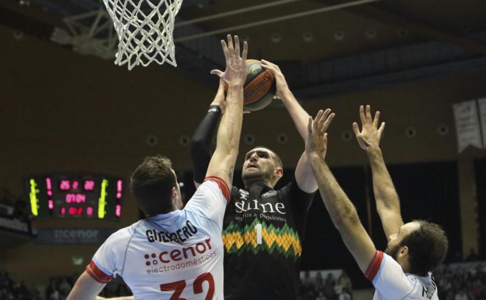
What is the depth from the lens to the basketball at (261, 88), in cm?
451.6
